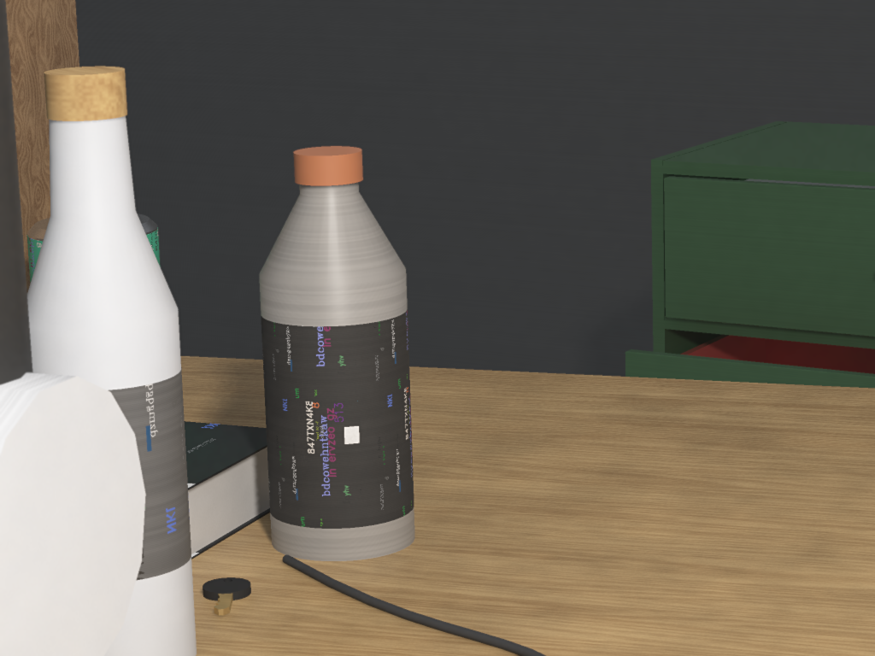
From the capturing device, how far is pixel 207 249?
5250 mm

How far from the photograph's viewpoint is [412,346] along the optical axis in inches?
197.49

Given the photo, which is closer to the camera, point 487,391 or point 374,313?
point 374,313

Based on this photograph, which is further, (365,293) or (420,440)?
(420,440)

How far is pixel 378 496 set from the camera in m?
1.069

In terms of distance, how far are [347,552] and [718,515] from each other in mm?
177

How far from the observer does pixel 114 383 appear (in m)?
0.906

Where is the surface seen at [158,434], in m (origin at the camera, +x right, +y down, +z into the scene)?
(-0.105, 0.040, 0.919)

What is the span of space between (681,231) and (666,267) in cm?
4.3

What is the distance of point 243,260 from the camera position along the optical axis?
5205 millimetres

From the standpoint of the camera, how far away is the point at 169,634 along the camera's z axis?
93.6cm

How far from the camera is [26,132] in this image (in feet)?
4.321

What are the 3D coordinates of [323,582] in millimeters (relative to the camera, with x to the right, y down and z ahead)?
(-49, 109, 1036)

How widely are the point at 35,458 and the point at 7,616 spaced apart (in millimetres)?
41

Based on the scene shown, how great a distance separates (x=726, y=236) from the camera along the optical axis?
2.502m

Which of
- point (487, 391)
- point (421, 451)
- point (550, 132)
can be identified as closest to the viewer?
point (421, 451)

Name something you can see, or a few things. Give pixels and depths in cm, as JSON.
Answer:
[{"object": "bottle", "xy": [336, 371], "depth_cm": 105.2}]

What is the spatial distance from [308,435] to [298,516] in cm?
3.8
